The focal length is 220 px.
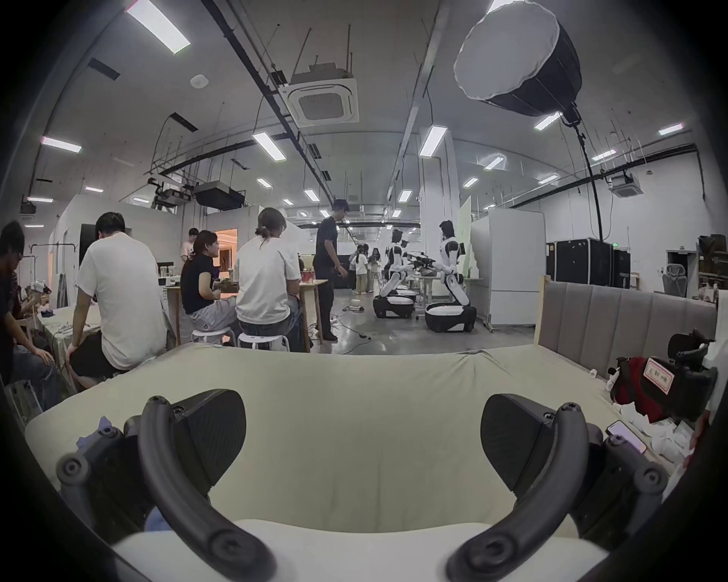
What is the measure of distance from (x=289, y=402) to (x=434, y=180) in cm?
633.4

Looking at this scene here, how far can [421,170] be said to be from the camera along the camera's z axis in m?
5.444

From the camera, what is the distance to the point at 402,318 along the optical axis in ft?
11.877

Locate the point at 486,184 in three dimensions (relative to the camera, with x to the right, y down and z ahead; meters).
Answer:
(4.251, -3.749, 6.181)

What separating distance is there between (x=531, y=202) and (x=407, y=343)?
7706 mm

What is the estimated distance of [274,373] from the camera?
2.459ft

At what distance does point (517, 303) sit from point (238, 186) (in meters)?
8.451

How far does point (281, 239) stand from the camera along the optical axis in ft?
4.265

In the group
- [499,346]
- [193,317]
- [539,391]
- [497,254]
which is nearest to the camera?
[539,391]

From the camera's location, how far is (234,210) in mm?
6115

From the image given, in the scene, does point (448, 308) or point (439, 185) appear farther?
point (439, 185)

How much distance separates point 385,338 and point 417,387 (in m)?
1.949

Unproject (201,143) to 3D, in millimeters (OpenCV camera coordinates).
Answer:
(-4224, -3857, 3641)

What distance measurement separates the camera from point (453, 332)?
9.009 feet

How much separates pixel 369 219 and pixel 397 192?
4.898ft

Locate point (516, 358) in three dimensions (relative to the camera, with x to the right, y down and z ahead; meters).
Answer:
(0.690, 0.303, 0.797)

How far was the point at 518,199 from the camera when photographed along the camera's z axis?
20.730 feet

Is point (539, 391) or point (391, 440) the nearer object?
point (391, 440)

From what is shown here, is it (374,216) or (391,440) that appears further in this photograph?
(374,216)

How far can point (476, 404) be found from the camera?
53.0cm

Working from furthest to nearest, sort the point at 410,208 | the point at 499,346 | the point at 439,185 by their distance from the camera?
the point at 410,208 → the point at 439,185 → the point at 499,346

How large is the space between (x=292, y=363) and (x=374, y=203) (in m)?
7.952

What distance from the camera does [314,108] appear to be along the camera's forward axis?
7.624ft
